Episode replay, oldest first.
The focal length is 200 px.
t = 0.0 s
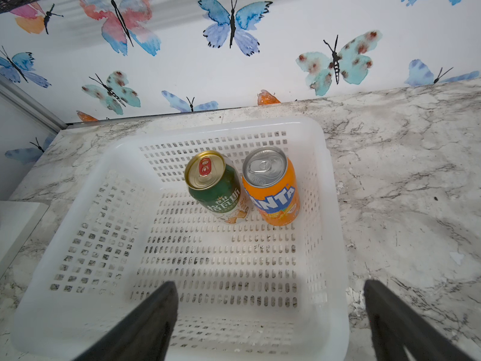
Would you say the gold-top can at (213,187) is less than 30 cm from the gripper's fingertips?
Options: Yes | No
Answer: Yes
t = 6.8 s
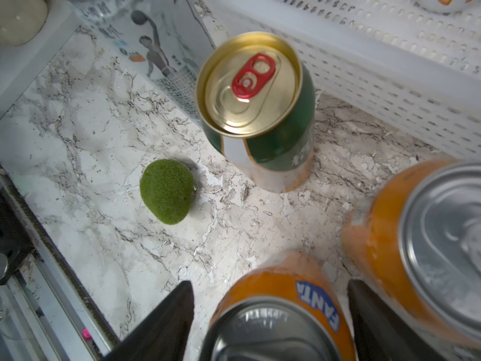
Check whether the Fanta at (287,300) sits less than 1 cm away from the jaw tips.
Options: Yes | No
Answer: No
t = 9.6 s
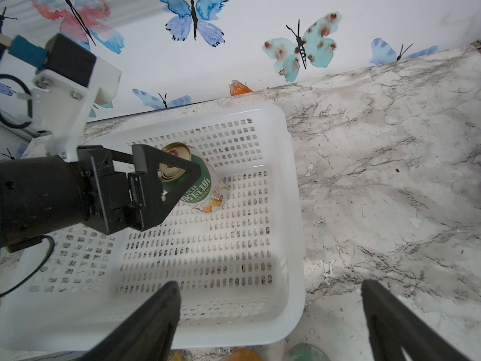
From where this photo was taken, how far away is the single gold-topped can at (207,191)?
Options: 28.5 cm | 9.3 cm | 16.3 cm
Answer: 28.5 cm
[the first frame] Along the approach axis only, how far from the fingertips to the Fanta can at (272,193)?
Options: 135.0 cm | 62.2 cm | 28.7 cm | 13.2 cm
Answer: 13.2 cm
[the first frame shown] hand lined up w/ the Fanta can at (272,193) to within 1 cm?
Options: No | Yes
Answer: No
